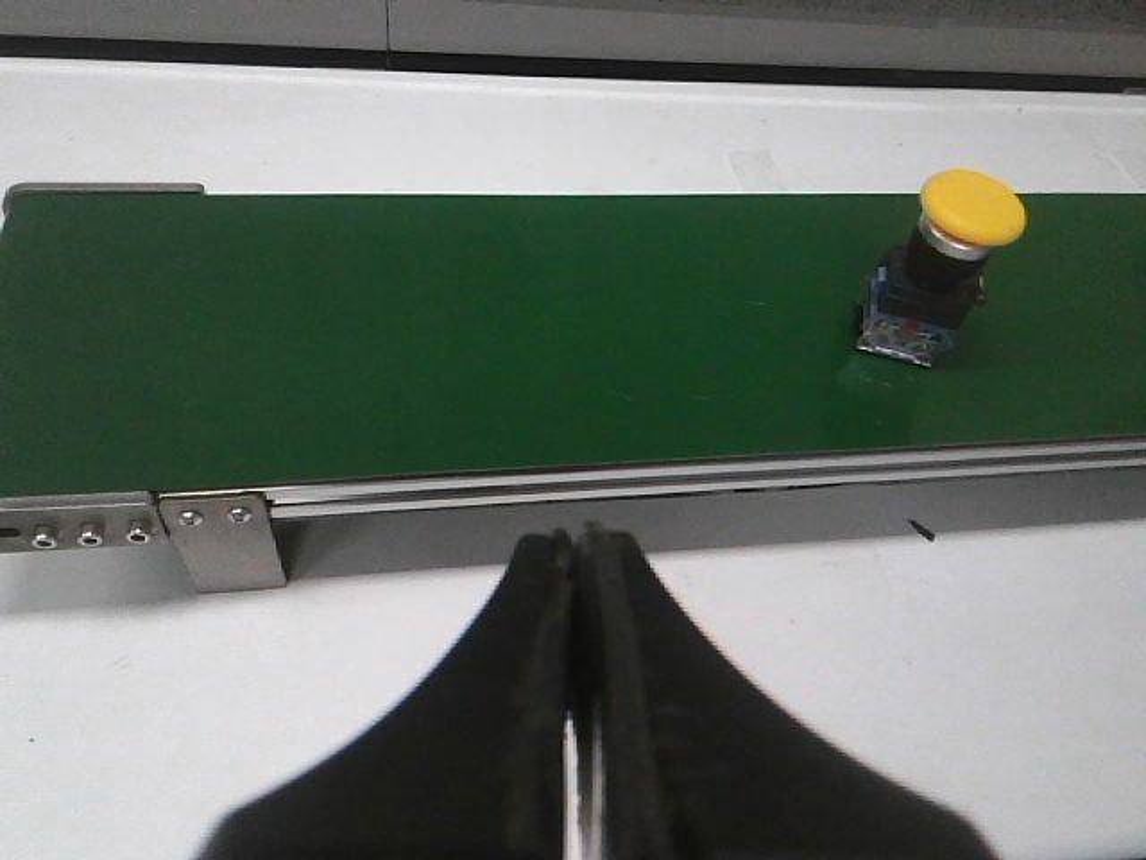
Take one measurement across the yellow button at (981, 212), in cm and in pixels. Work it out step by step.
True size ≈ 3.7 cm
Endpoints: (926, 185), (1021, 232)
Apparent size = √((1021 - 926)² + (232 - 185)²) = 106 px
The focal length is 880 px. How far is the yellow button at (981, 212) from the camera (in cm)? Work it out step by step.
Depth = focal length · true size / apparent size = 880 · 3.7 / 106 = 30.7 cm
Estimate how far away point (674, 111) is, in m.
0.578
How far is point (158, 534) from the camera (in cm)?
29.9
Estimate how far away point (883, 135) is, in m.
0.590
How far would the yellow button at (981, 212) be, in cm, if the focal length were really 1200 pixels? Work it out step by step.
Depth = focal length · true size / apparent size = 1200 · 3.7 / 106 = 41.9 cm
